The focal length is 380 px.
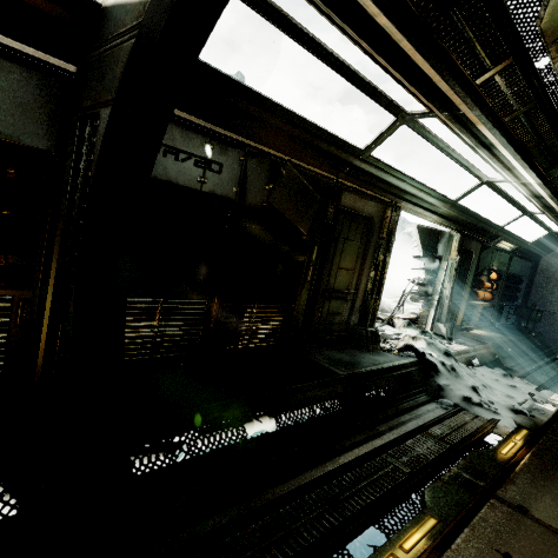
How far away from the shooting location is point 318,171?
212 inches

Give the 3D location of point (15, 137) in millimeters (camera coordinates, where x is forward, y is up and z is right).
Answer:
(2767, 1121, -2073)

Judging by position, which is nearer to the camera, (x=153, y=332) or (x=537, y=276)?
(x=153, y=332)

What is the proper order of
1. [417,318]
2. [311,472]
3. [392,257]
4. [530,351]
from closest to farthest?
[311,472] < [417,318] < [530,351] < [392,257]

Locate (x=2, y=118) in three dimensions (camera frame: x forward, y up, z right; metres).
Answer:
(2.68, 1.23, -2.12)

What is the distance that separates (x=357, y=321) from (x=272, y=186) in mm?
3519

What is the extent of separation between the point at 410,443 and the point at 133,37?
5.09 meters

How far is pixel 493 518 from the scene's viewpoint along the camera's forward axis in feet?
12.6

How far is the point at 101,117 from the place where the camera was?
8.18ft

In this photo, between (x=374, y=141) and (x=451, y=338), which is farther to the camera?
(x=451, y=338)

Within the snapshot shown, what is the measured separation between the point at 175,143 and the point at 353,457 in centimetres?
387

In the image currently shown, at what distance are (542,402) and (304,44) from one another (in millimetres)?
7966

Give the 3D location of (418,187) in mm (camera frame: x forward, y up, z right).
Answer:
(6954, 1653, 2470)

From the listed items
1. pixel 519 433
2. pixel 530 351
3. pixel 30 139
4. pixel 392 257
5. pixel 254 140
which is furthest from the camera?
pixel 392 257

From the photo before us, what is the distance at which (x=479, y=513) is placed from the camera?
3855 millimetres

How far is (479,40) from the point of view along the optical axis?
3439 millimetres

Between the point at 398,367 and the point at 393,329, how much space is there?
10.7 feet

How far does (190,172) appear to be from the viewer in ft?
13.0

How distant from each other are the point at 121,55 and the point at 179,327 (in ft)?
9.44

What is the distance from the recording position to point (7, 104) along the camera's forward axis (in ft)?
8.79

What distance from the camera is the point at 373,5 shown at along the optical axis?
2871mm

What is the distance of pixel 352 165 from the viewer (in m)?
5.58

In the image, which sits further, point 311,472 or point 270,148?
point 270,148
